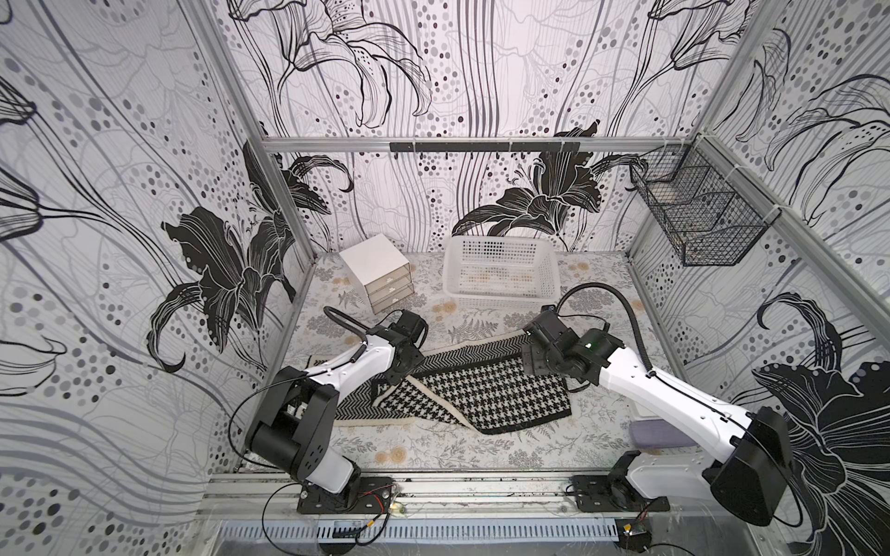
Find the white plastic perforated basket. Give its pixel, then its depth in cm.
(481, 272), 116.8 cm
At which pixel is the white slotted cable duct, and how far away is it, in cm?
(585, 529), 71.2 cm
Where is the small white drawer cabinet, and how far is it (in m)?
(384, 276), 0.998 m
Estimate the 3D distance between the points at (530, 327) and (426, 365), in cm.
41.5
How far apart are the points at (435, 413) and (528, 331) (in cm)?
35.9
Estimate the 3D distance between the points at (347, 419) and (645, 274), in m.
1.086
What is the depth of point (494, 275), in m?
1.163
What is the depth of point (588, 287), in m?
0.696
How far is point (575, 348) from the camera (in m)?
0.560
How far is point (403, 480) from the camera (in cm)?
78.4
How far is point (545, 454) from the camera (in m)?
0.810
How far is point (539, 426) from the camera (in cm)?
84.5
